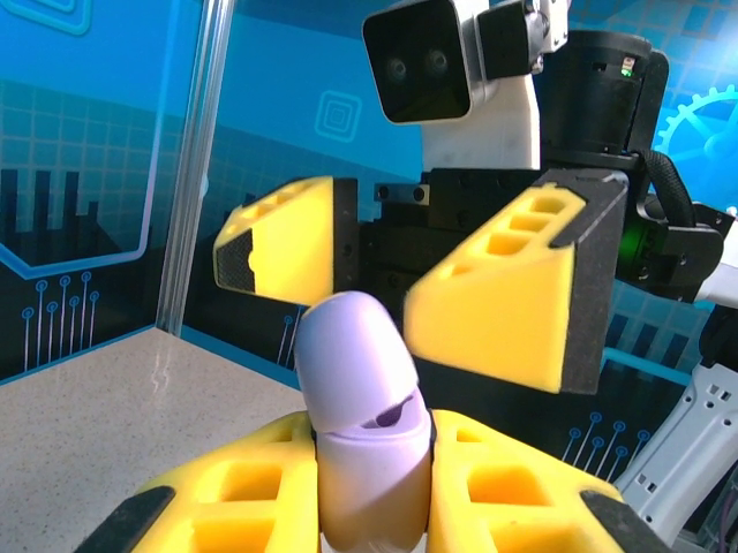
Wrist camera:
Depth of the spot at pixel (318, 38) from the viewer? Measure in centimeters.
73.4
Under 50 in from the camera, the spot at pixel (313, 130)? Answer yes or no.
yes
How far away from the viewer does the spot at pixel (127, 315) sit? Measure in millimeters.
834
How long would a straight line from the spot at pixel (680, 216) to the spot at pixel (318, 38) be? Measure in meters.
0.663
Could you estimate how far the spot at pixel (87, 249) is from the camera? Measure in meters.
0.706
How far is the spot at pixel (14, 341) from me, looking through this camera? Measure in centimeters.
64.4
